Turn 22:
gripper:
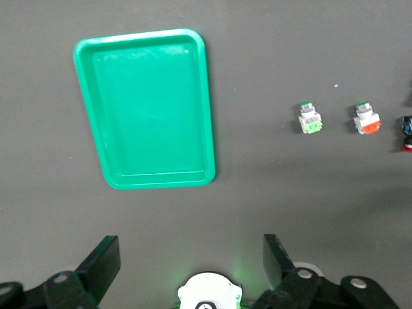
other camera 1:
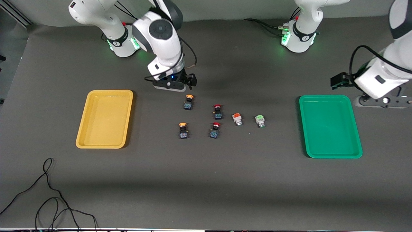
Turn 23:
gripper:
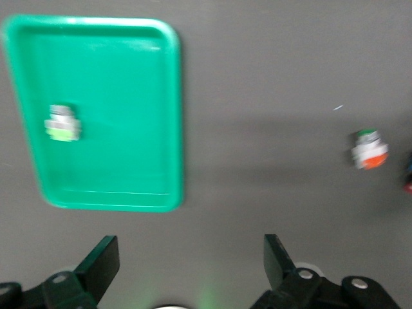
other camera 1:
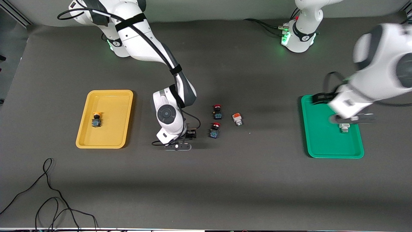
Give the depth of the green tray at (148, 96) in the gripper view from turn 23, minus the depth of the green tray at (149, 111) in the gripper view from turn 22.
-12.5 centimetres
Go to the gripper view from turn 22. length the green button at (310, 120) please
6.4 centimetres
